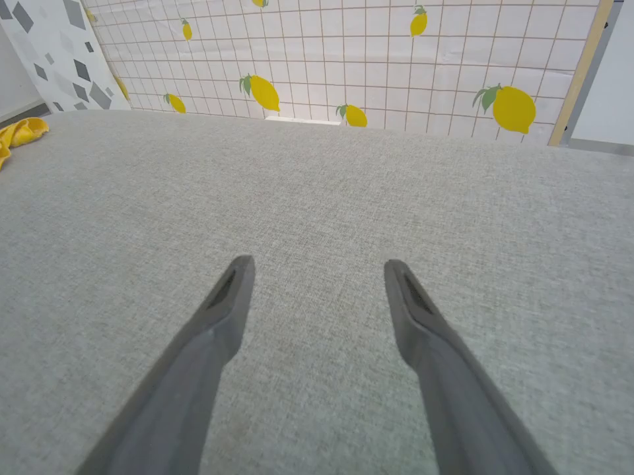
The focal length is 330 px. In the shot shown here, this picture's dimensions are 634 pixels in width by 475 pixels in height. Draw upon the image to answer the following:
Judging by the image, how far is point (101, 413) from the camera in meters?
0.111

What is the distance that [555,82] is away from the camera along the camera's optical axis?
23.73 inches

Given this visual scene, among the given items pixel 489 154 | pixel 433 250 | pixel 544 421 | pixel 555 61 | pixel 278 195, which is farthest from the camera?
pixel 555 61

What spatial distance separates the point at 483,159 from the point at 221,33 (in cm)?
81.5

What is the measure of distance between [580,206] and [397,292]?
0.150 m

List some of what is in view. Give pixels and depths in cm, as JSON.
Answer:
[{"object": "lemon-print tiled panel", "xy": [378, 53], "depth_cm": 69.1}]

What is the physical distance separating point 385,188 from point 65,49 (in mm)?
1372

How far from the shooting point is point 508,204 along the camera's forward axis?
0.182 m

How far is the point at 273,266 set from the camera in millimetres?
158

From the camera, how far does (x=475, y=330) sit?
124mm

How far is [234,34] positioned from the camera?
78.8cm

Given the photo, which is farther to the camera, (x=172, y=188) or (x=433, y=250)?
(x=172, y=188)

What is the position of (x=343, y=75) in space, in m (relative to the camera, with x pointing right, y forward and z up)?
(0.061, 0.751, 0.375)

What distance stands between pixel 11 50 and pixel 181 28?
1277 mm

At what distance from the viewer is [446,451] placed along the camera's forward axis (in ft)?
0.207

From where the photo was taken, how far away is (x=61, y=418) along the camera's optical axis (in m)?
0.111

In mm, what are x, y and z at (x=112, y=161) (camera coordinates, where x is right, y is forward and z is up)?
(-172, 267, 64)

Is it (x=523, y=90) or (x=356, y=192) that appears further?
(x=523, y=90)
